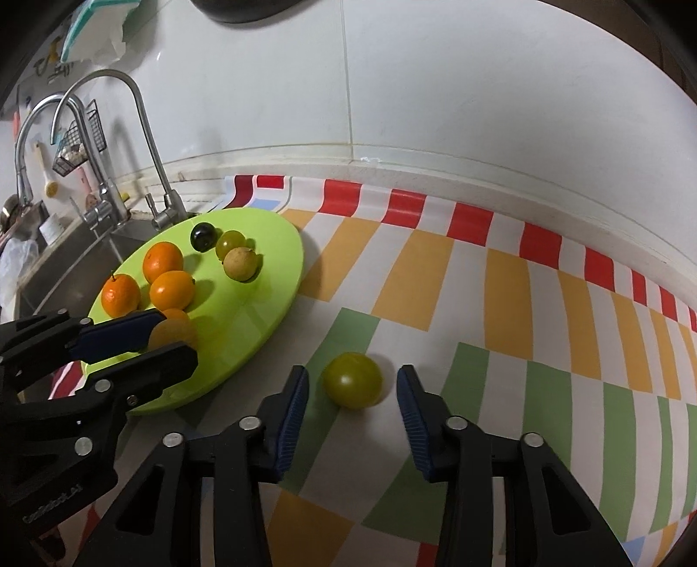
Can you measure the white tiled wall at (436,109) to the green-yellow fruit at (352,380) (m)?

0.231m.

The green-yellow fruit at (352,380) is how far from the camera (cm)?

12.0cm.

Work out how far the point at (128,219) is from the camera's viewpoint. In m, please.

0.388m.

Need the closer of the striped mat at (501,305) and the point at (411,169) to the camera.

The striped mat at (501,305).

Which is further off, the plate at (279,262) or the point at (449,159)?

The point at (449,159).

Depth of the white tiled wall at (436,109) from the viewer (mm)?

188mm.

